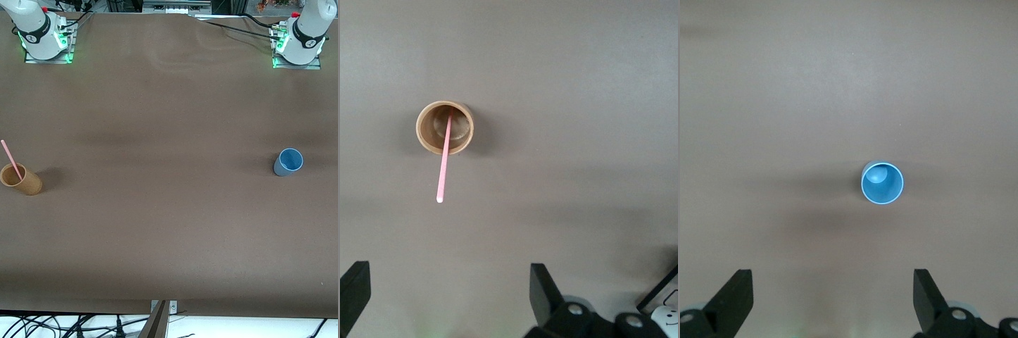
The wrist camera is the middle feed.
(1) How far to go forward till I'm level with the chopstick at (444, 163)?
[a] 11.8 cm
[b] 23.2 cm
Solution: [b] 23.2 cm
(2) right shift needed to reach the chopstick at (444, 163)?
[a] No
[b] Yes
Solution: [a] No
